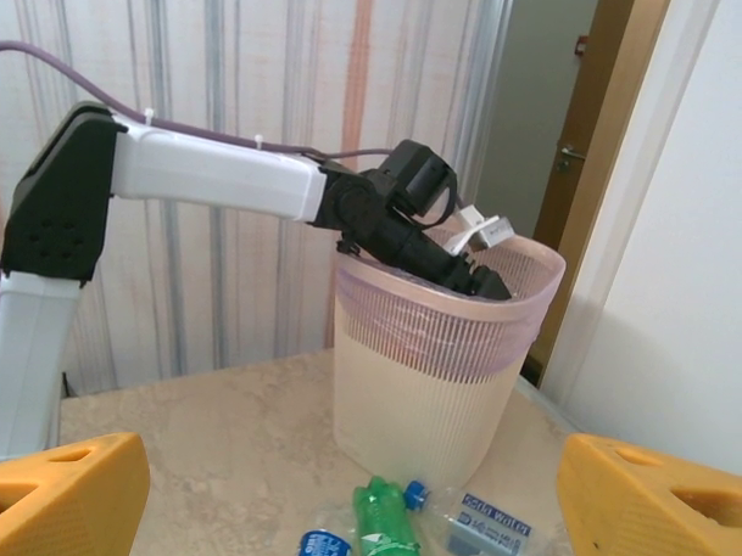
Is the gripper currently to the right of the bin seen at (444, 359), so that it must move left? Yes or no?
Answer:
no
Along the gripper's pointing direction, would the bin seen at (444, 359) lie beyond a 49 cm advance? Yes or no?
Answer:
no
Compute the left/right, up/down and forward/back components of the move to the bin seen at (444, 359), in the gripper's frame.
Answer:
right 9.5 cm, down 22.9 cm and forward 35.0 cm
